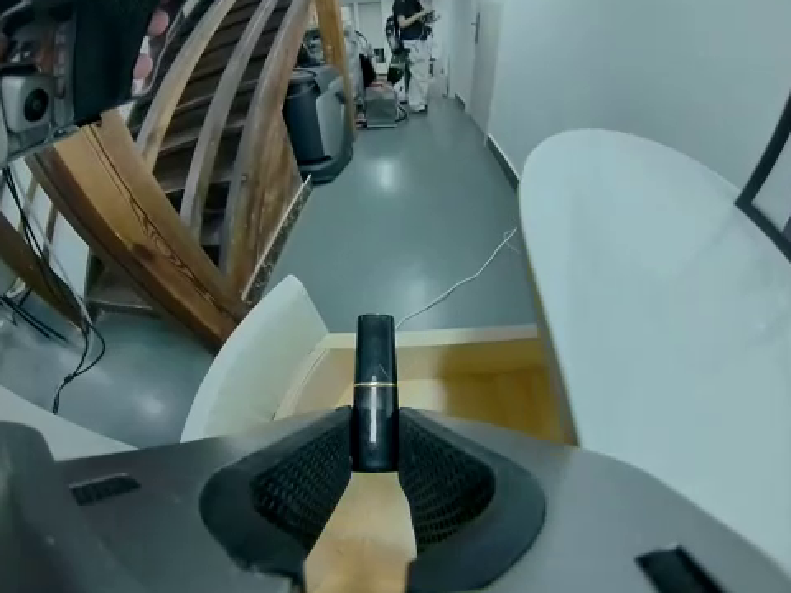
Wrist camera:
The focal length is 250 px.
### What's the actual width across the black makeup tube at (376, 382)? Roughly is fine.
Just about 0.02 m.

